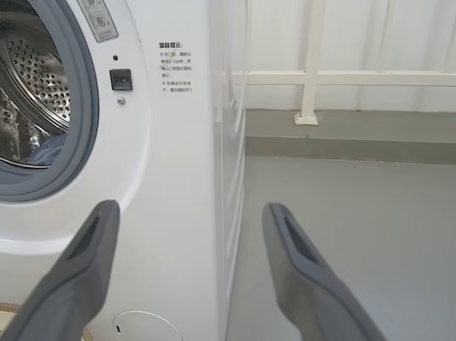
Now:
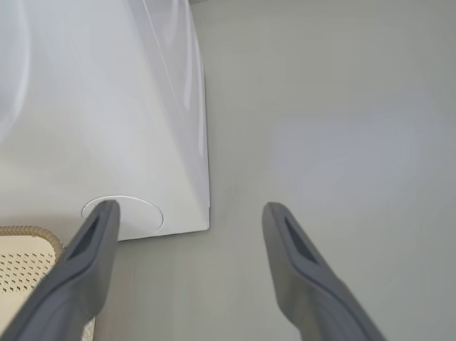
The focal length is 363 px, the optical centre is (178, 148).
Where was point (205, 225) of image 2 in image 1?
out of view
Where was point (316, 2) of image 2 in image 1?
[350, 185]
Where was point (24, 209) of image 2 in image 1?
hidden
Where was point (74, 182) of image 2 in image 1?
[121, 291]
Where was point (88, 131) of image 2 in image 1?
[152, 256]
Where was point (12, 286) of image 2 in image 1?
out of view
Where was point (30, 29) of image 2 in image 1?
[144, 179]
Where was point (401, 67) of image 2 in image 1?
[417, 265]
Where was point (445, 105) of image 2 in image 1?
[453, 313]
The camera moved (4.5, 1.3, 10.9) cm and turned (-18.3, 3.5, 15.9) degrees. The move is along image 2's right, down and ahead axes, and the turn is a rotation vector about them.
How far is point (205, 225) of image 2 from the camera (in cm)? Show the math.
Match in image 1: out of view, so can't triangulate
Estimated depth: about 48.5 cm
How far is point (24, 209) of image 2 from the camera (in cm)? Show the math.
Match in image 1: hidden, so can't triangulate
Estimated depth: about 45.1 cm
